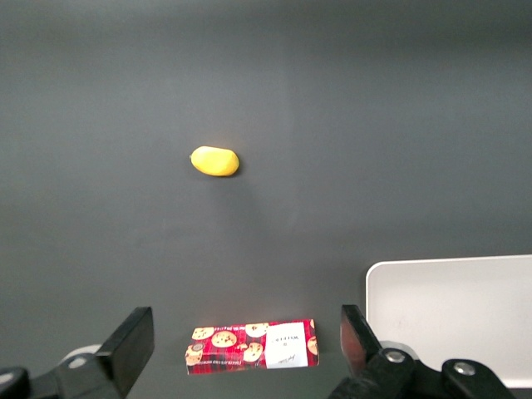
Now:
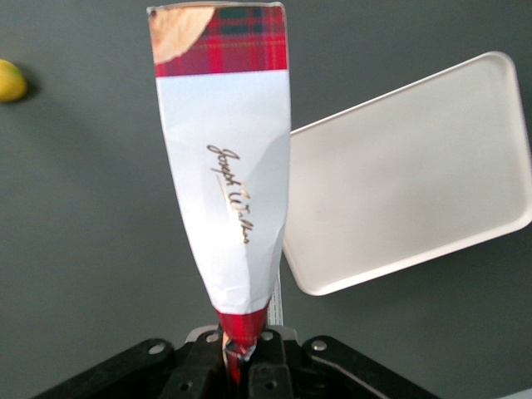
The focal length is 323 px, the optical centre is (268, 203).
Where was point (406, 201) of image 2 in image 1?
[451, 338]
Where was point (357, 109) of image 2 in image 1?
[441, 261]
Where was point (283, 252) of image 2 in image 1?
hidden
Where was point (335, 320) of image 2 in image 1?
out of view
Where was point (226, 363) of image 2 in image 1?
on the gripper
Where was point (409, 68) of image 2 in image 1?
[486, 248]
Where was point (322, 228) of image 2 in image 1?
[383, 334]
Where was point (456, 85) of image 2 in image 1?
[514, 272]
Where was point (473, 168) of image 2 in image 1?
[507, 333]
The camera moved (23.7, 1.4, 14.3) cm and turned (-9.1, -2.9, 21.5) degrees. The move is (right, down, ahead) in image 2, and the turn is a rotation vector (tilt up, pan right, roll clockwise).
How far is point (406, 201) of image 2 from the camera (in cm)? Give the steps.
Match in image 1: (451, 338)
Lens distortion: small
Corrected for the turn = (451, 338) rotated by (9.1, 2.9, -21.5) degrees = (494, 208)
Shift in x = 494 - 406 = 88 px
Pixels from centre = 494 - 268 = 226 px
Depth = (focal length · move right - pixels from centre · move ahead) / shift = (323 · 23.7 - 226 · 14.3) / 88 = (7655.1 - 3231.8) / 88 = 4423.3 / 88 = 50.3 cm
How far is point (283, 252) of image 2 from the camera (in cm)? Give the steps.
Match in image 1: hidden, so can't triangulate
Depth ≈ 52.6 cm
